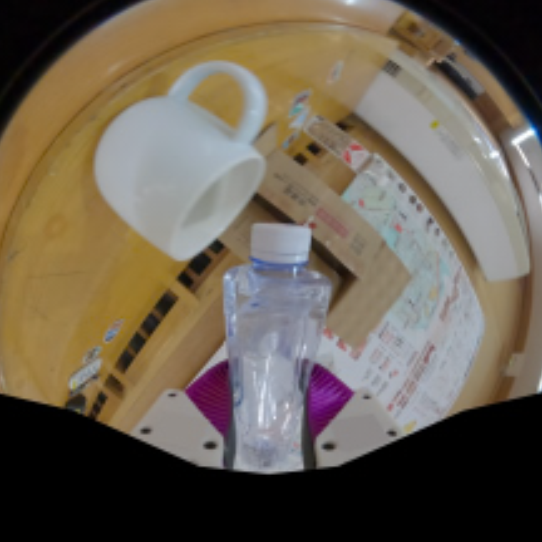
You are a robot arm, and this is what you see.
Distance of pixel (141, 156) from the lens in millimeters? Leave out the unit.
86
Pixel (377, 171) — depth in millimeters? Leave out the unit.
683
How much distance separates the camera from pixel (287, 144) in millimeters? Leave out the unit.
444
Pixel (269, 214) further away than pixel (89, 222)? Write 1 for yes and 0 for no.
1
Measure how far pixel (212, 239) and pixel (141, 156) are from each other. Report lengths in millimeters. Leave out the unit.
83
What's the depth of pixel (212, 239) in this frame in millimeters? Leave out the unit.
158
